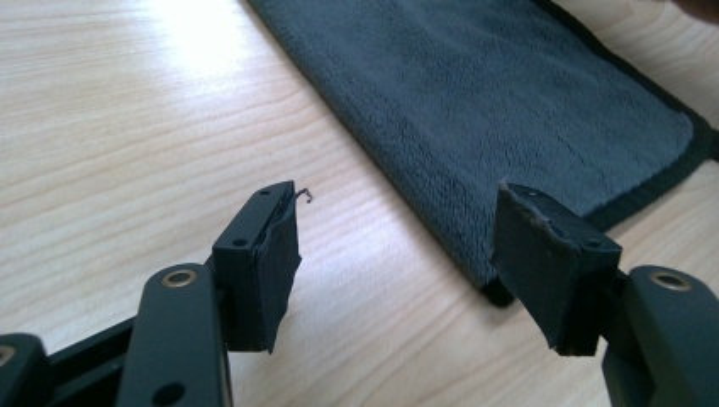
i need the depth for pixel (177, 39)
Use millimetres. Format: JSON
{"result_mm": 181}

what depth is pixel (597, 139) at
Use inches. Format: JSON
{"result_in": 7.5}

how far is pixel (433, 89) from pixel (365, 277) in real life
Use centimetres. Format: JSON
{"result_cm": 10.9}

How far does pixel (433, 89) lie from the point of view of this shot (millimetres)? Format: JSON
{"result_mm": 189}

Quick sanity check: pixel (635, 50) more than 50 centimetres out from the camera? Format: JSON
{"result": false}

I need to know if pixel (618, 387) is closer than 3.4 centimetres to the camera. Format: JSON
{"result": false}

